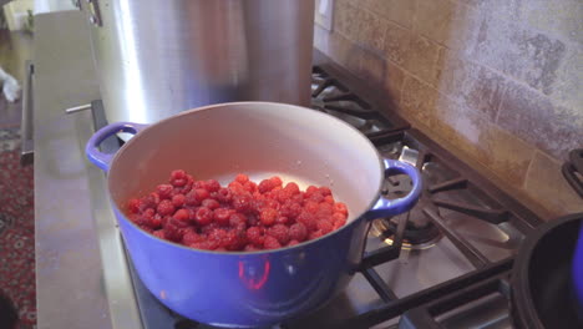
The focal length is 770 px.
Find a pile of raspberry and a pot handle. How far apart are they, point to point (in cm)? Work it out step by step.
Pile of raspberry: at (237, 212), depth ≈ 75.7 cm
Pot handle: at (102, 136), depth ≈ 80.2 cm
Offset across the image ≈ 16.2 cm
Depth offset = 80.2 − 75.7 = 4.5 cm
Straight-line distance = √(offset across the image² + depth offset²) = √(16.2² + 4.5²) = 16.8 cm
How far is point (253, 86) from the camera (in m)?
0.879
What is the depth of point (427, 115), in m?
1.054
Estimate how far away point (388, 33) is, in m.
1.101
